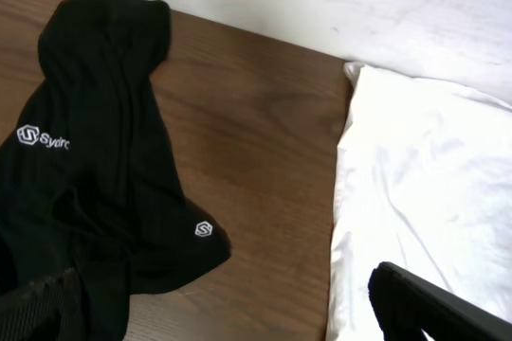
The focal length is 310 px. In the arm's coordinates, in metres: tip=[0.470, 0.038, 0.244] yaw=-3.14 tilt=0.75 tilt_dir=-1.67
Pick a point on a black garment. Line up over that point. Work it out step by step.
Black garment: at (92, 190)
Where the gripper would land: (201, 267)
Offset right in the picture ≈ -0.116 m
Offset up in the picture ≈ 0.074 m
Picture right, in the arm's axes = (cos(yaw), sin(yaw)) = (cos(-3.14), sin(-3.14)) = (-1.000, -0.002)
Picture up, in the arm's axes = (-sin(yaw), cos(yaw)) = (0.002, -1.000)
Move = offset right * picture right + offset up * picture up = -0.116 * (-1.000, -0.002) + 0.074 * (0.002, -1.000) = (0.116, -0.074) m
Target = tip + move = (0.470, 0.038) + (0.116, -0.074) = (0.586, -0.036) m
Length of the move = sqrt(0.116^2 + (-0.074)^2) = 0.138 m
Lined up to begin with (within 0.02 m)? 0.138 >= 0.02, so no
